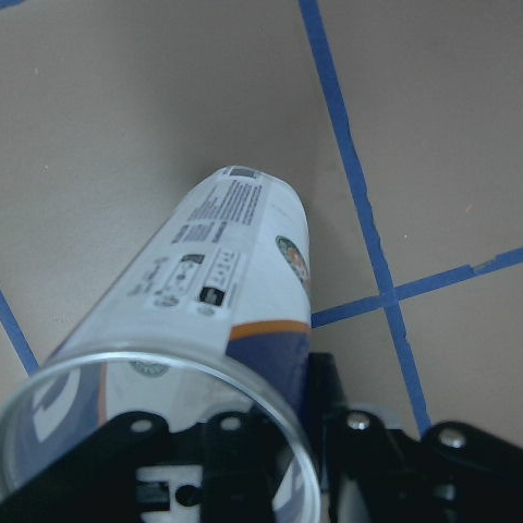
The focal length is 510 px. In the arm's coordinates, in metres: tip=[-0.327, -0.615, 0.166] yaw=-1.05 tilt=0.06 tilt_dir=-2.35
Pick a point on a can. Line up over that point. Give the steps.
Can: at (197, 335)
Spot straight below the gripper: (302, 383)
Error right in the image ≈ -0.030 m
Error up in the image ≈ 0.023 m
Image right, in the arm's axes = (cos(yaw), sin(yaw)) = (cos(-1.05), sin(-1.05)) = (0.498, -0.867)
Image up, in the arm's axes = (-sin(yaw), cos(yaw)) = (0.867, 0.498)
Move = error right * image right + error up * image up = -0.030 * (0.498, -0.867) + 0.023 * (0.867, 0.498) = (0.005, 0.037) m
Target = tip + move = (-0.327, -0.615) + (0.005, 0.037) = (-0.322, -0.578) m
Distance to move = sqrt(0.005^2 + 0.037^2) = 0.037 m
Lined up already (within 0.02 m)? 0.037 >= 0.02, so no
